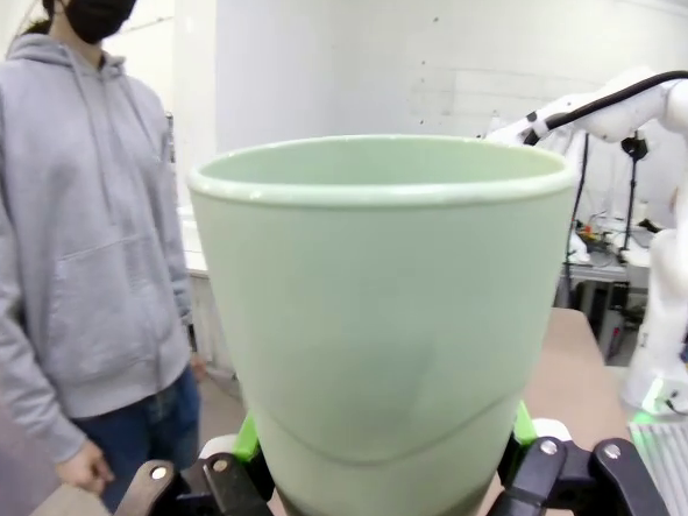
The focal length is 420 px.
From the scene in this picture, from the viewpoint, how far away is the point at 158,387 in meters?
0.669

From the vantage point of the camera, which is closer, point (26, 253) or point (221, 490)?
point (221, 490)

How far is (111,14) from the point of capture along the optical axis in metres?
0.522

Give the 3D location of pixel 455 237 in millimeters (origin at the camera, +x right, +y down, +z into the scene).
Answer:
(14, -3, 53)

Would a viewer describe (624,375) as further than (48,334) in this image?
Yes

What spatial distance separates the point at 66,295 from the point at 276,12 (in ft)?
7.961

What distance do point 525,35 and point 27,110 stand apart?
12.099 feet

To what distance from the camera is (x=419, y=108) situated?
11.530 ft

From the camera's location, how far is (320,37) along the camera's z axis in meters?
3.075

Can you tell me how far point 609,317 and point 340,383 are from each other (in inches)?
90.90

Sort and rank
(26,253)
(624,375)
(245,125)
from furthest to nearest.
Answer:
1. (245,125)
2. (624,375)
3. (26,253)

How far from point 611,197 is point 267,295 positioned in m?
3.379

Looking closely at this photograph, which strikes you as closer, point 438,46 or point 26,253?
point 26,253

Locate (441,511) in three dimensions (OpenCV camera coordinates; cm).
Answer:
(2.3, 6.0, 8.7)

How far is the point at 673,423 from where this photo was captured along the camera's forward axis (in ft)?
2.316

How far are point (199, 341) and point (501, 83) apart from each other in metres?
3.094

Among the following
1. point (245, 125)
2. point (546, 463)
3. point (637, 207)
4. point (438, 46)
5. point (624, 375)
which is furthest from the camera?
point (438, 46)

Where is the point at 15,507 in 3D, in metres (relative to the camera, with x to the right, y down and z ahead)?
(-1.362, 1.023, 1.128)

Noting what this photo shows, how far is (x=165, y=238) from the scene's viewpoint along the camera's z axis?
736 millimetres

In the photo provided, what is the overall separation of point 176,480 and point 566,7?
13.261ft

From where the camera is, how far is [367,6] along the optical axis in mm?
3324

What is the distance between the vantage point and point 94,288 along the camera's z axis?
21.92 inches

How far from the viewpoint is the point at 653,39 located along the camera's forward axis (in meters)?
2.657
